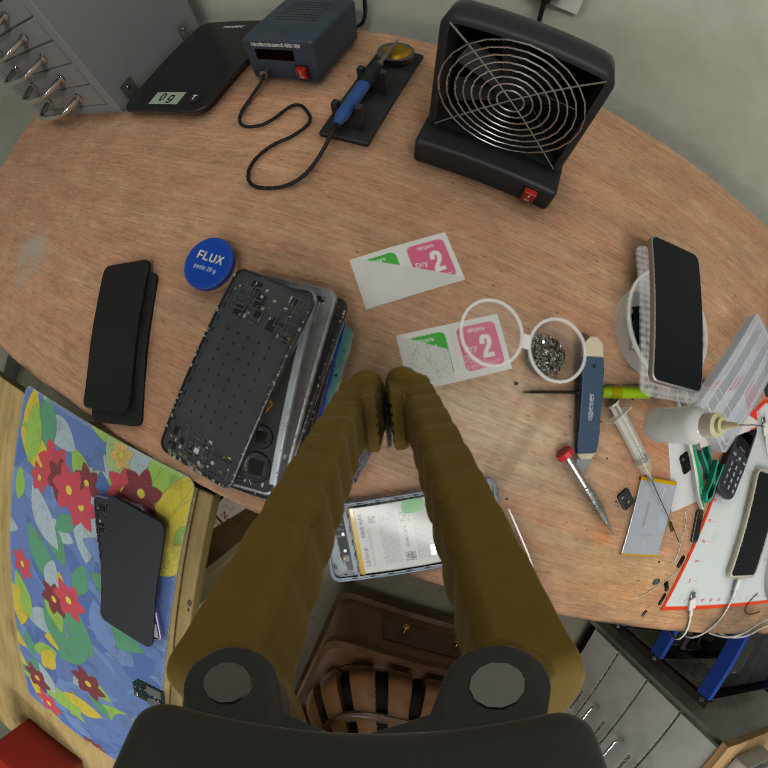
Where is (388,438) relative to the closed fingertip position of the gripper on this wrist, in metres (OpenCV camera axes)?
(0.001, 0.021, -0.013)

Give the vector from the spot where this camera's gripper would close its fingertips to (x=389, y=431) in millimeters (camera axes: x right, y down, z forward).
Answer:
(2, 17, -12)

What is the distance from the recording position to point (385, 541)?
309 millimetres

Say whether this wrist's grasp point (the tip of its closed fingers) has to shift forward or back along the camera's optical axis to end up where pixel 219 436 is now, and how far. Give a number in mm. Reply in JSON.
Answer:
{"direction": "forward", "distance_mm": 37}

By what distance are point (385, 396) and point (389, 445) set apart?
0.03 m

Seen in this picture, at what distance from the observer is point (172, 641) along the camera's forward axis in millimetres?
308

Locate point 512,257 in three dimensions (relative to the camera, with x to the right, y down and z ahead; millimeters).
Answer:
(125, -123, 338)

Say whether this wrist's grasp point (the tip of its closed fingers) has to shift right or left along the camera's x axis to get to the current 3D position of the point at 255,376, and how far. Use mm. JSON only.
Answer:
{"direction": "left", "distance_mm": 99}

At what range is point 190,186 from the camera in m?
0.35

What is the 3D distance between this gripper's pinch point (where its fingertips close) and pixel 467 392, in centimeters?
11.9

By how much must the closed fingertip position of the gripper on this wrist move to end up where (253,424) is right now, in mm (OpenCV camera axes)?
(-99, 19, 37)

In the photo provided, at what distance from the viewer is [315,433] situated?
0.16m

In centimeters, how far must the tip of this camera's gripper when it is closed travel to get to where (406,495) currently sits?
11.6

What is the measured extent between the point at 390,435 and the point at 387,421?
13 millimetres

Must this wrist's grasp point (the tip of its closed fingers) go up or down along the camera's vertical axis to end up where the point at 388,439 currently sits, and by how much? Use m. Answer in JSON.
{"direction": "down", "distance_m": 0.021}

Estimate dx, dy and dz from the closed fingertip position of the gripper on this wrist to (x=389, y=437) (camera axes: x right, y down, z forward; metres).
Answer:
(0.002, 0.020, -0.013)

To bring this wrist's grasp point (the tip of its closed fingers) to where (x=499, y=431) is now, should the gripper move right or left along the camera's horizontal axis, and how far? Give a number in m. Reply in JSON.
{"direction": "right", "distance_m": 0.102}

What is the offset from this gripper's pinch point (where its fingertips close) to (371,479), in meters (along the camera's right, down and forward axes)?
(-0.012, 0.072, 0.089)

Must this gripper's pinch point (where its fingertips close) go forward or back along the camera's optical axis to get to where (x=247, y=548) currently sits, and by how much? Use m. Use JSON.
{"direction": "back", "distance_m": 0.144}
